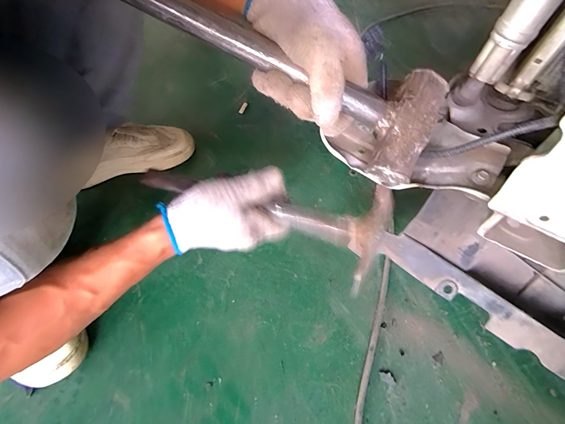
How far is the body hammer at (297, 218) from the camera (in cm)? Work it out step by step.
Opposite edges: (142, 176), (359, 290)
Physical span across the view ≈ 26.9 cm
Span in the image = sqrt((359 - 142)^2 + (290 - 176)^2) = 245 px
Focal length ≈ 310 px
Depth = focal length * physical span / span in the image = 310 * 26.9 / 245 = 34.0 cm
